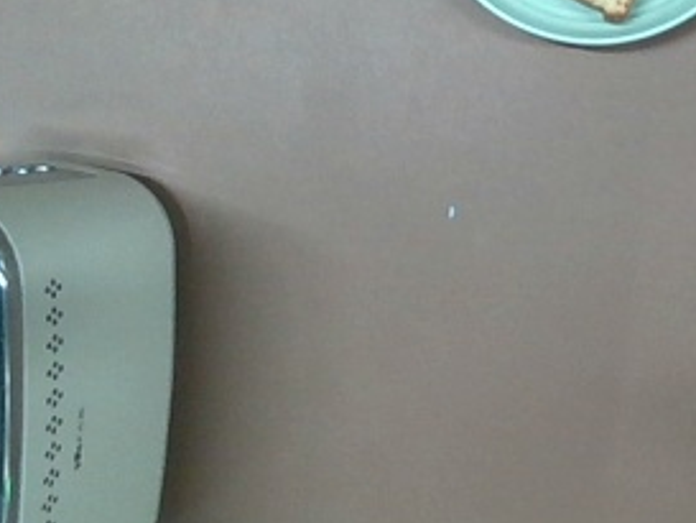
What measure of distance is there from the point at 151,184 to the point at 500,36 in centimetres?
23.3

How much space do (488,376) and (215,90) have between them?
23.8 centimetres

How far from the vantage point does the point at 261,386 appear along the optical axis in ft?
2.083

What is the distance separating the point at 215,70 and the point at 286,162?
7.0cm

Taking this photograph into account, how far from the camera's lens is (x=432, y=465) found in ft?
2.005

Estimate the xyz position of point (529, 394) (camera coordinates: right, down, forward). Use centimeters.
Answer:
(10.9, 8.0, 58.9)

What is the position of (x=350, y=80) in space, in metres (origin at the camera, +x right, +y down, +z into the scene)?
(0.003, -0.108, 0.595)

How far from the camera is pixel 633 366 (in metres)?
0.569

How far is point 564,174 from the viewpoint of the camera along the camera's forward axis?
1.861ft

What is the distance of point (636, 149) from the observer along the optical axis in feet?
1.816

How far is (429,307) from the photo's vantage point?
59.9cm

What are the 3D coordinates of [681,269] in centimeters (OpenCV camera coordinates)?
(19.5, 0.5, 55.5)

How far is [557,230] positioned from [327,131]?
0.490ft

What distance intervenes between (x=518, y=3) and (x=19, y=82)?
1.028 ft

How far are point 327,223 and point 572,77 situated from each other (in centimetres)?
17.1

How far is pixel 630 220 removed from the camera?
560 millimetres

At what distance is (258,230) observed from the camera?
0.623m

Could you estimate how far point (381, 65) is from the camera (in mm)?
589
